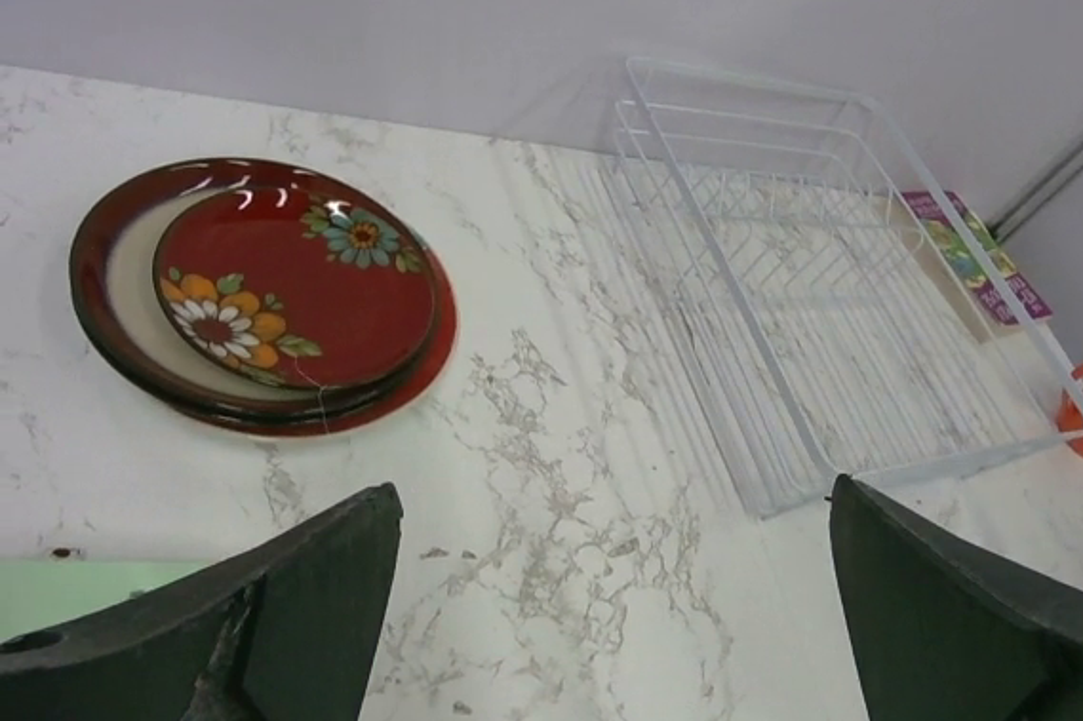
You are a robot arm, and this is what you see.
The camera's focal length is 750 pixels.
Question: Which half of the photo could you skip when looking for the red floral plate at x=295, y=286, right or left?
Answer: Right

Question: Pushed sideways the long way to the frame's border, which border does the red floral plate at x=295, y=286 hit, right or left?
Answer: Right

